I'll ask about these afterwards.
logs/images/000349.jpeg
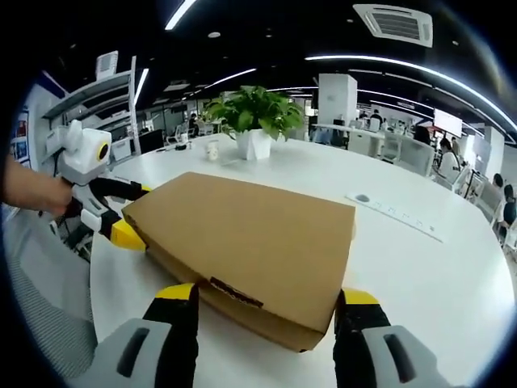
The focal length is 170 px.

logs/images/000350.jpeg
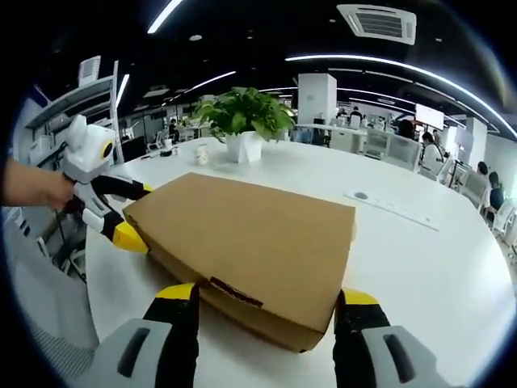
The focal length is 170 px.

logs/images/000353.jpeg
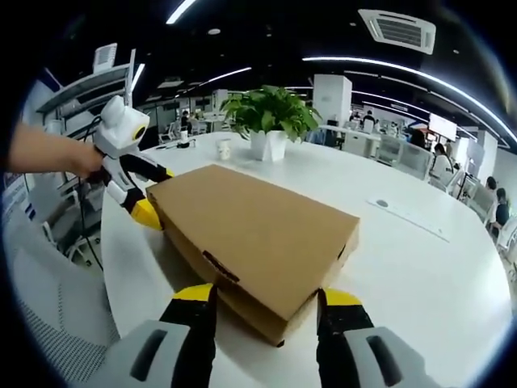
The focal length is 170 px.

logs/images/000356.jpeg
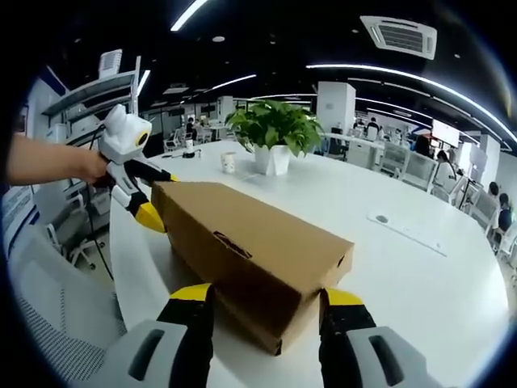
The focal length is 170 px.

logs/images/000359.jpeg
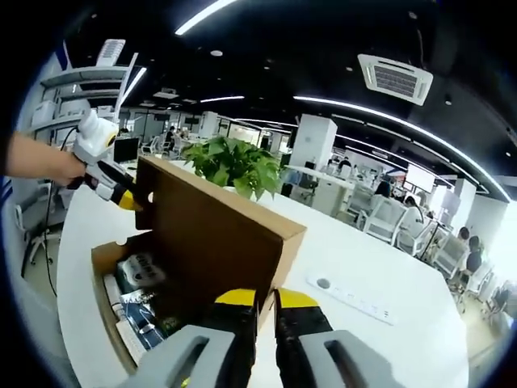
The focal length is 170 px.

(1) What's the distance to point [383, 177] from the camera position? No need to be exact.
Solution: approx. 513 cm
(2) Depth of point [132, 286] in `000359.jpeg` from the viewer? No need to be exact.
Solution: approx. 19 cm
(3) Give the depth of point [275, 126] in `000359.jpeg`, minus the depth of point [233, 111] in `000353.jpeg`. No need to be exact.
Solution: 517 cm
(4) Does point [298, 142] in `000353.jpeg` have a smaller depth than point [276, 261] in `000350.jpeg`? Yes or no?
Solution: no
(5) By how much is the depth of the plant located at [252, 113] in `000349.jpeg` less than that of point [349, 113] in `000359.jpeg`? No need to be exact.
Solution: 348 cm
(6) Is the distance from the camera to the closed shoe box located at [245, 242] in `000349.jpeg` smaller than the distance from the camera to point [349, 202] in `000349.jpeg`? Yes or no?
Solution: yes
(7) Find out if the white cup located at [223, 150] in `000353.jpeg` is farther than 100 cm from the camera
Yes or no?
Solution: no
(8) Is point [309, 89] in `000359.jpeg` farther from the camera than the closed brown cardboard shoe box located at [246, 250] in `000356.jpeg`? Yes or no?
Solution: yes
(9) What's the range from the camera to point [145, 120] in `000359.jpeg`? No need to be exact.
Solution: approx. 457 cm
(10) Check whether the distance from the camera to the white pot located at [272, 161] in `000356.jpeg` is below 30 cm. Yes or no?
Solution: no
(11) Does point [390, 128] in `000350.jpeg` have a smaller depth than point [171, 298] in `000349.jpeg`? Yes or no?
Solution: no
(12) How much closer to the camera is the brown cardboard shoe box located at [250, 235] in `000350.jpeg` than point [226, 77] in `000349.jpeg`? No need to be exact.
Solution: 435 cm
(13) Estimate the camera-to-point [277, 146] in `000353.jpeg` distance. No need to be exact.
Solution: approx. 64 cm
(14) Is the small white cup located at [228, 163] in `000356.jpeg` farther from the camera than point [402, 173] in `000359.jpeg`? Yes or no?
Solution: no
